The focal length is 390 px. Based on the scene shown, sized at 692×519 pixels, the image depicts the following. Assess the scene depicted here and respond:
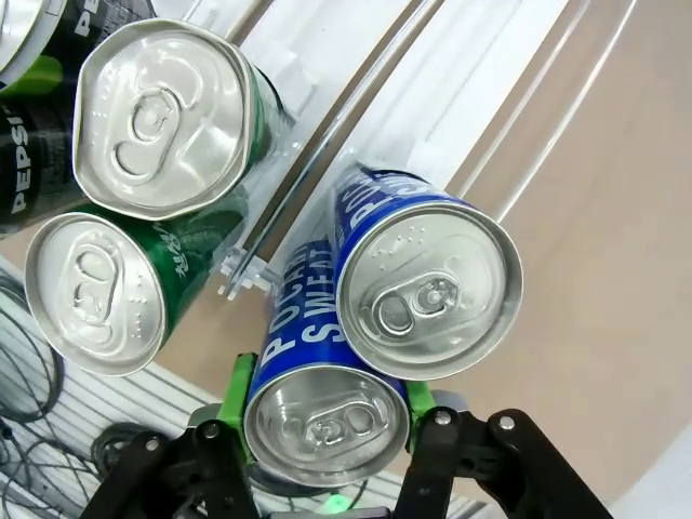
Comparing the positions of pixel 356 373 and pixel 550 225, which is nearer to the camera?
pixel 356 373

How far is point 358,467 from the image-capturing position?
0.114 metres

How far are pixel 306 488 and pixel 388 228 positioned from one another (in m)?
0.505

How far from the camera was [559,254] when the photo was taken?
0.254m

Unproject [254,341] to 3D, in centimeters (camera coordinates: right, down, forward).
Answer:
(-6.3, 4.9, 26.0)

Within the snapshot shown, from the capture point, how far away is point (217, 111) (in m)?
0.083

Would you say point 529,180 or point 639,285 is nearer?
point 529,180

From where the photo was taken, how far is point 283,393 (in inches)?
4.13

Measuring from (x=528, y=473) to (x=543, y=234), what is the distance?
0.206 metres

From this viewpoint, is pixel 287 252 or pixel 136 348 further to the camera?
pixel 287 252

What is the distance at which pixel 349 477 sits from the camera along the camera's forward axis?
11.5 centimetres

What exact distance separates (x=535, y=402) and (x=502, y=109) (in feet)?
0.780

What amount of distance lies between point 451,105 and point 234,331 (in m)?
0.199

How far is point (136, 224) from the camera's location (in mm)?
95

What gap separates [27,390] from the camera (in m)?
0.421

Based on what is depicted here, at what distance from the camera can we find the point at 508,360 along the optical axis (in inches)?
11.04

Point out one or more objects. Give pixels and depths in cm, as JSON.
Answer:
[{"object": "blue Pocari Sweat can", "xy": [308, 346], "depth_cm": 11.0}, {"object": "green can", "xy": [163, 120], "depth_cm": 8.1}]

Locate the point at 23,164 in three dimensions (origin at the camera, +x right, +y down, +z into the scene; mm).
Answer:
(-105, -34, 94)
